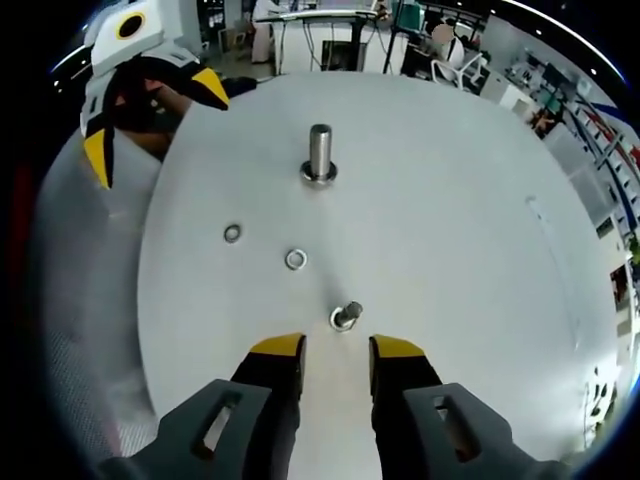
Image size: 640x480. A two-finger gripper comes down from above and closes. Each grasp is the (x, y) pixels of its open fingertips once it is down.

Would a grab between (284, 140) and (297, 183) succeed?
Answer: No

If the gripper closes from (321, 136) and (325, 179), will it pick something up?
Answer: Yes

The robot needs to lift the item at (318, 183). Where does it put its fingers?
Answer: [[293, 146], [348, 168]]

